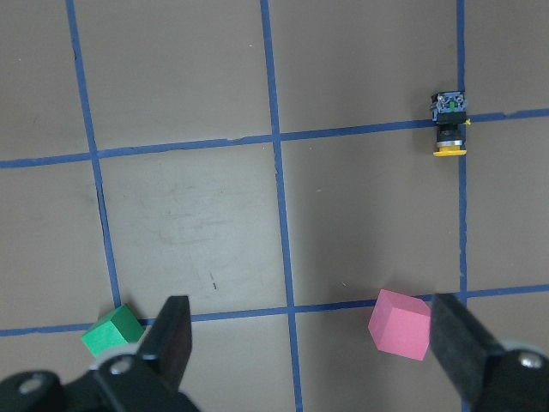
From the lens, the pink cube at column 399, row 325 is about 19 inches away.
